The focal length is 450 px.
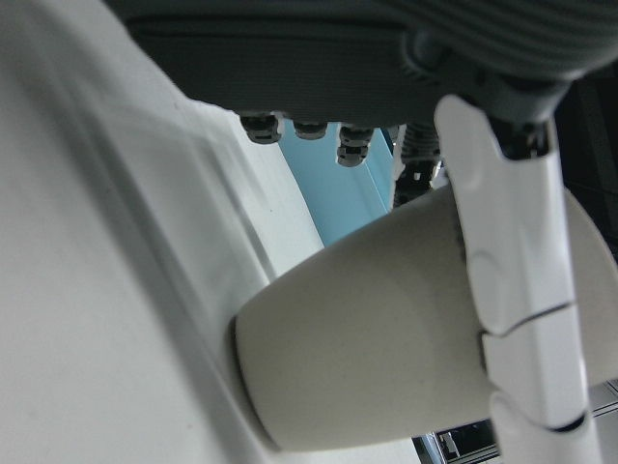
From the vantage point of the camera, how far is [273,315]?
13.3cm

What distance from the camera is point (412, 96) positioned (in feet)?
0.289

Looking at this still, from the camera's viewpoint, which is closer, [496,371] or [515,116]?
[515,116]

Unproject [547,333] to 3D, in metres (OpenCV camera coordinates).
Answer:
(0.045, 0.020, 0.084)

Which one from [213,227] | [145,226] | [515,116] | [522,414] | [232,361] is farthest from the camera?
[213,227]

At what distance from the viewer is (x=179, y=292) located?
12.7 centimetres

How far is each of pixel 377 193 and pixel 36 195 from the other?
1.604 ft

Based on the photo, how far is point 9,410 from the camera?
0.206ft

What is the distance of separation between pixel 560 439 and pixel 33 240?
0.109 meters

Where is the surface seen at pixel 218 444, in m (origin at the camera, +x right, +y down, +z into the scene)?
(-0.024, 0.055, 0.115)

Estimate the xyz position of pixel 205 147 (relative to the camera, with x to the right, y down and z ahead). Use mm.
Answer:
(-50, -39, 212)

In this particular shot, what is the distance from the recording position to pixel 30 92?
0.097 metres

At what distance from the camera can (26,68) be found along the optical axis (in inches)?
3.91

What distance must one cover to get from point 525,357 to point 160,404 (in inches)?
3.03

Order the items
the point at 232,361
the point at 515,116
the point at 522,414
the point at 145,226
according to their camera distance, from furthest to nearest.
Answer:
1. the point at 232,361
2. the point at 145,226
3. the point at 522,414
4. the point at 515,116

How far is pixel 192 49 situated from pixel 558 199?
0.070 meters

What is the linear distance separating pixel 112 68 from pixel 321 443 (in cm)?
13.6

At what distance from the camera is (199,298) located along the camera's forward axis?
0.138 metres

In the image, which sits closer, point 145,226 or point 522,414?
point 522,414

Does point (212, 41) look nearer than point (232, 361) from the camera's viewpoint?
Yes

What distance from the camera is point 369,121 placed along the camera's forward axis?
98mm

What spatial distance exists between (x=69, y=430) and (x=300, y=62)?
73 millimetres

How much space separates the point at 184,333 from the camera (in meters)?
0.121
